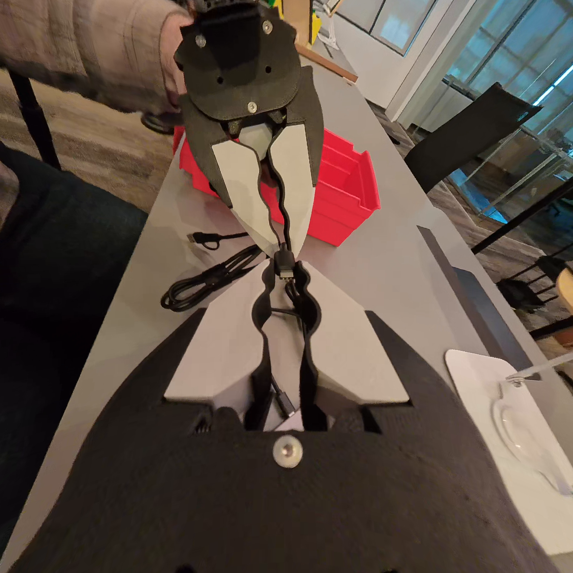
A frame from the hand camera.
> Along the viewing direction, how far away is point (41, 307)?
11.4 in, roughly.
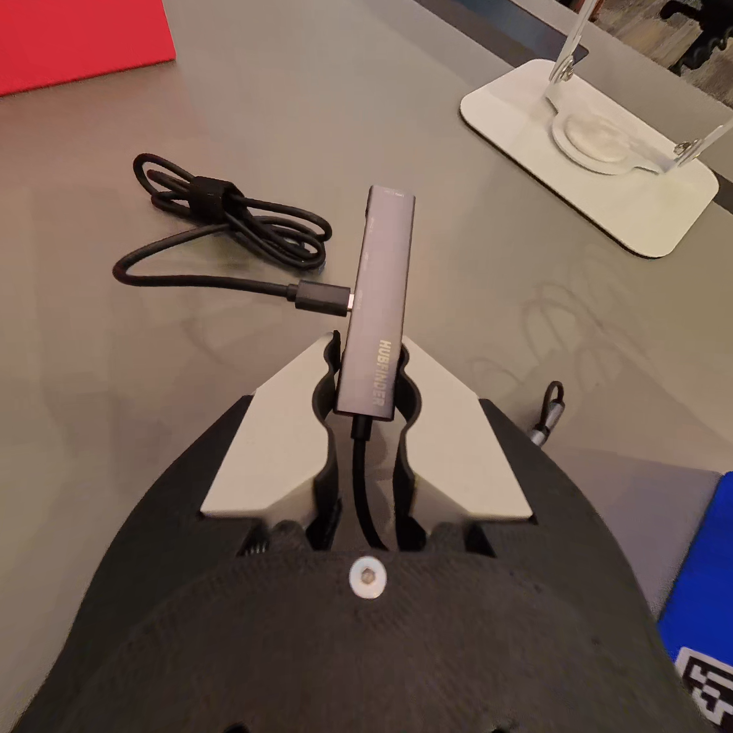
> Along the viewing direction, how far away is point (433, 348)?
7.7 in, roughly.
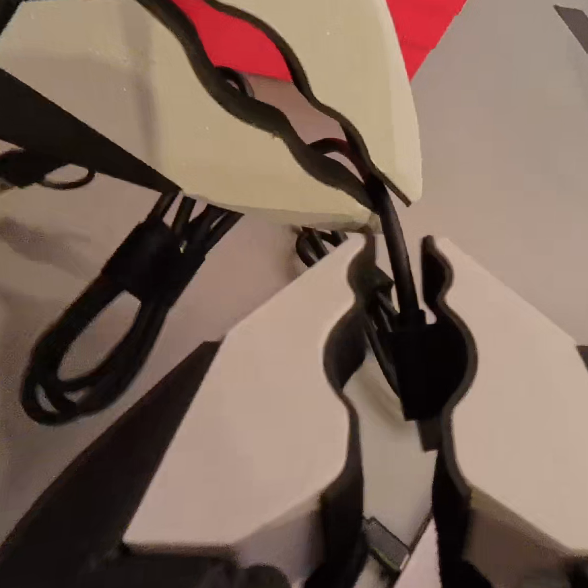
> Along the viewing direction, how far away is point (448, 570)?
8.7 in, roughly.
